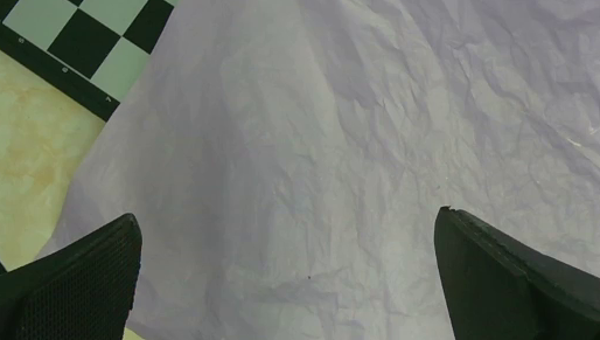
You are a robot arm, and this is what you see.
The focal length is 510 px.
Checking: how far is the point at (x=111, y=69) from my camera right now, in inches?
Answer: Roughly 12.6 in.
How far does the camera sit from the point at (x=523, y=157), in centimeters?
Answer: Roughly 34.2 cm.
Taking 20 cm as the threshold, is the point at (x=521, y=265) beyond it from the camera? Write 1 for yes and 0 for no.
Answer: 0
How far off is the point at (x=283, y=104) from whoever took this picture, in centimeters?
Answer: Roughly 31.7 cm.
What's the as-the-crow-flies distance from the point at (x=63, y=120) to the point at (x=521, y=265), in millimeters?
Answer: Roughly 316 mm.
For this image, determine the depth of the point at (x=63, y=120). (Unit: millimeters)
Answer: Roughly 337 mm.
